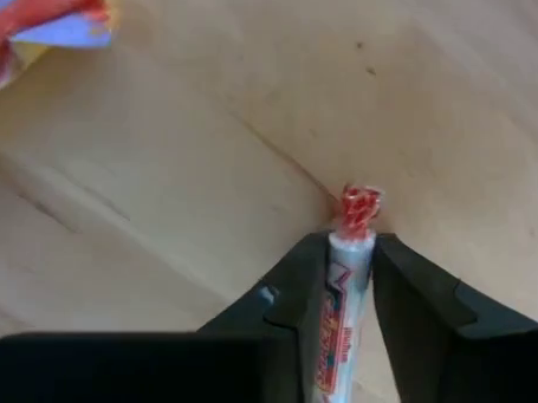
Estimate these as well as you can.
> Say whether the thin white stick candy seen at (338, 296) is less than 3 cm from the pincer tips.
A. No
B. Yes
B. Yes
